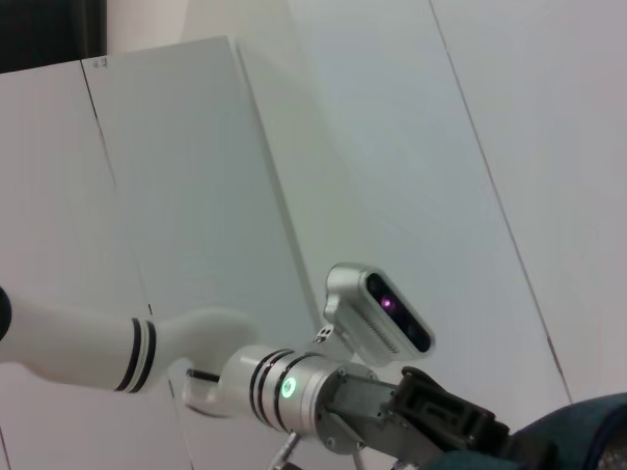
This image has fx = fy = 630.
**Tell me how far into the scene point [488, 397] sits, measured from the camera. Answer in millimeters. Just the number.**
817

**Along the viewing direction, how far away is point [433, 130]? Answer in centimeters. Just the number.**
78.0

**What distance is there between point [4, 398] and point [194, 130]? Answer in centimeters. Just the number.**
69.5

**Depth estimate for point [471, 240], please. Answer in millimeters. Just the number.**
763

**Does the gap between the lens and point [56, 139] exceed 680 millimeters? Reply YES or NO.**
YES.

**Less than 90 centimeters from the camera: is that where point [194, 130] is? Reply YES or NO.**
NO.

